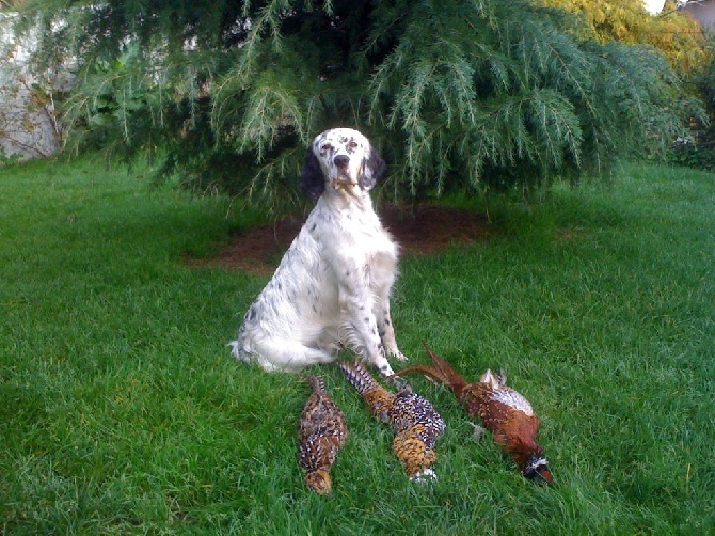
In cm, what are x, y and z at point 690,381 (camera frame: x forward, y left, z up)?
(316, -144, -49)

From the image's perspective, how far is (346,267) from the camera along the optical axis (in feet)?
11.6

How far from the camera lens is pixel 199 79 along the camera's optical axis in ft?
14.7

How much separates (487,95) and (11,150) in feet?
31.3

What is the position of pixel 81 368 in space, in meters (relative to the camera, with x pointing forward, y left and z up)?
(3.45, 1.30, -0.47)

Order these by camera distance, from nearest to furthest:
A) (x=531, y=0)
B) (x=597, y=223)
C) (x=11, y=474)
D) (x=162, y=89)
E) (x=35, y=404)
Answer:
(x=11, y=474), (x=35, y=404), (x=162, y=89), (x=531, y=0), (x=597, y=223)

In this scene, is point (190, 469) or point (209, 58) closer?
point (190, 469)

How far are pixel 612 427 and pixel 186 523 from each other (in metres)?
1.61

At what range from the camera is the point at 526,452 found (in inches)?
102

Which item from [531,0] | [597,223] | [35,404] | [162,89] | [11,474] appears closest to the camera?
[11,474]

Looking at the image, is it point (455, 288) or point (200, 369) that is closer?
point (200, 369)

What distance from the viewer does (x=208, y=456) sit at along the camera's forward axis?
106 inches

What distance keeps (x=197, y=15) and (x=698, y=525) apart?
3949 mm

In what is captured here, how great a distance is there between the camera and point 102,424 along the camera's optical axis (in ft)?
9.50

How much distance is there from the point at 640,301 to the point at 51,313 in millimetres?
3404

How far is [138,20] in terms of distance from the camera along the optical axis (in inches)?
183

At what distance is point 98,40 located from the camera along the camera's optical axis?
474 centimetres

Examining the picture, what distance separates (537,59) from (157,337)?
2763mm

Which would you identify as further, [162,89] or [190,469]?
[162,89]

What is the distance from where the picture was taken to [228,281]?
4852mm

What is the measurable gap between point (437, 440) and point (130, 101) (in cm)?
334

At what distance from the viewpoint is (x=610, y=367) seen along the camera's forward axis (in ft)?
10.9

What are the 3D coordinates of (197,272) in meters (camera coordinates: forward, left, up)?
(5.09, 1.11, -0.03)
